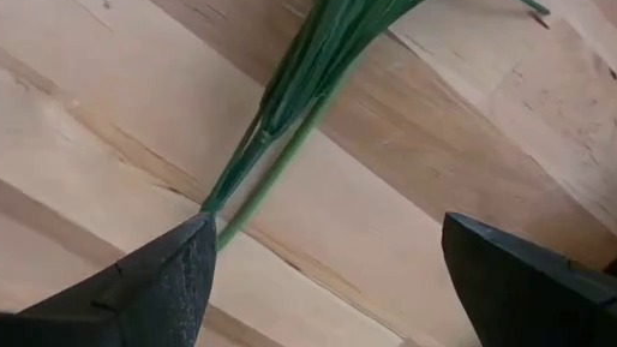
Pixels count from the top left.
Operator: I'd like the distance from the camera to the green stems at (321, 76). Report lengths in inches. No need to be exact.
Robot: Somewhere near 6 in.
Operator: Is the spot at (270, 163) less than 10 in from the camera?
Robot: yes
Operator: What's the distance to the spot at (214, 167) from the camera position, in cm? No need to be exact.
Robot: 16 cm from the camera.
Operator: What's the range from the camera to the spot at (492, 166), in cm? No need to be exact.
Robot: Somewhere near 17 cm.
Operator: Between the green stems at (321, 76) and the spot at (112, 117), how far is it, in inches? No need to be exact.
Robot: ~3 in
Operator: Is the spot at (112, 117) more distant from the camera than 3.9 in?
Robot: yes
